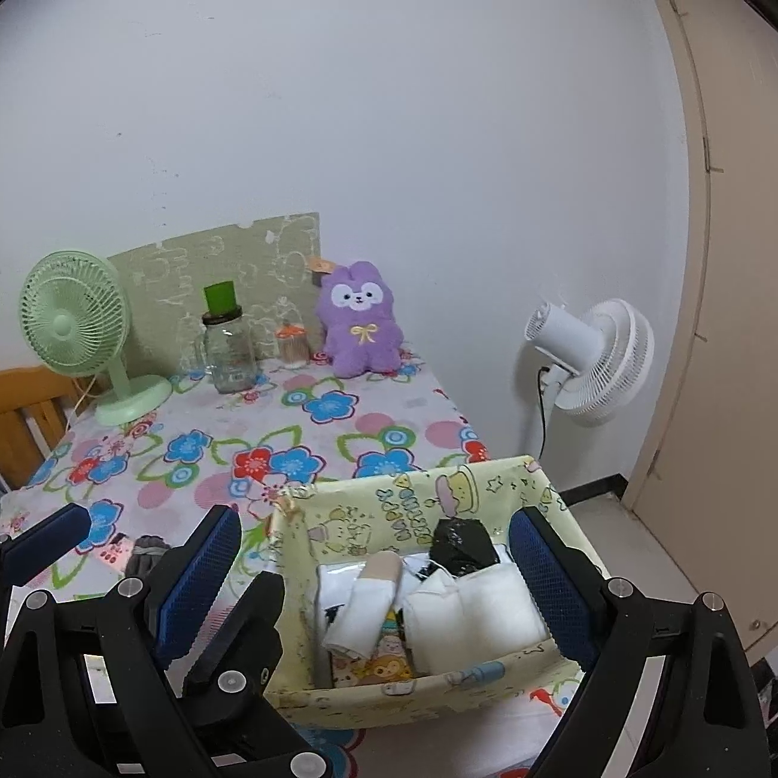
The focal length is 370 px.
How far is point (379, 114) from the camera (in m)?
0.533
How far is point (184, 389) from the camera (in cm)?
64.4
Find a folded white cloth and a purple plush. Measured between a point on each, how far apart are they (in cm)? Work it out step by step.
Folded white cloth: pixel (476, 610), depth ≈ 20.6 cm
Purple plush: pixel (357, 323), depth ≈ 61.3 cm
Gap across the image ≈ 29.1 cm
Depth gap = 61.3 - 20.6 = 40.7 cm
Distance = √(gap across the image² + depth gap²) = √(29.1² + 40.7²) = 50.0 cm
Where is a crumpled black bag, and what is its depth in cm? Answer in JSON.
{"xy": [459, 543], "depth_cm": 25.0}
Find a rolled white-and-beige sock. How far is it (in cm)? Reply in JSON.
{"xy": [367, 604], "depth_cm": 22.2}
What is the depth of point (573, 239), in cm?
71.9
